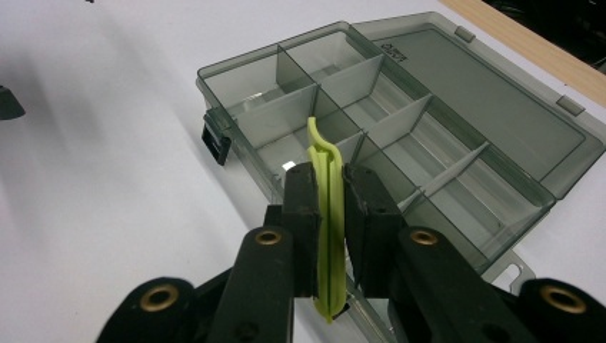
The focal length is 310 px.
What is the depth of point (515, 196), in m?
0.195
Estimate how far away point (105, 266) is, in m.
0.173
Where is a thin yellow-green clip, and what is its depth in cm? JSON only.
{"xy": [322, 152], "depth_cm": 9.0}
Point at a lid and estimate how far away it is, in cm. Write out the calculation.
Location: (533, 123)
Opposite edges: (403, 18), (588, 167)
Apparent size = √((588 - 403)² + (167 - 18)²) = 238 px
Real size ≈ 20.3 cm
Depth = focal length × real size / apparent size = 310 × 20.3 / 238 = 26.4 cm
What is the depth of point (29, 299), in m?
0.161
